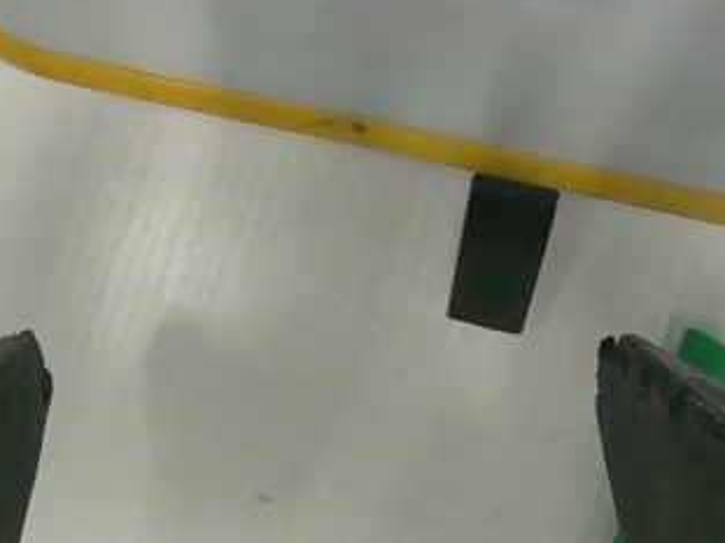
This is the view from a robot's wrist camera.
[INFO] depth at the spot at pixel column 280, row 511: 188 mm
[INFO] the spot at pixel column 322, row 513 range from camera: 187 mm
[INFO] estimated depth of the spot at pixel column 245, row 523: 188 mm
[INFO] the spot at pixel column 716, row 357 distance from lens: 179 mm
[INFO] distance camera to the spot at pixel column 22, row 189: 187 mm
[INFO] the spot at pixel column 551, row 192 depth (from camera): 181 mm
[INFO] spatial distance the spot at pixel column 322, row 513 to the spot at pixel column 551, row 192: 72 mm
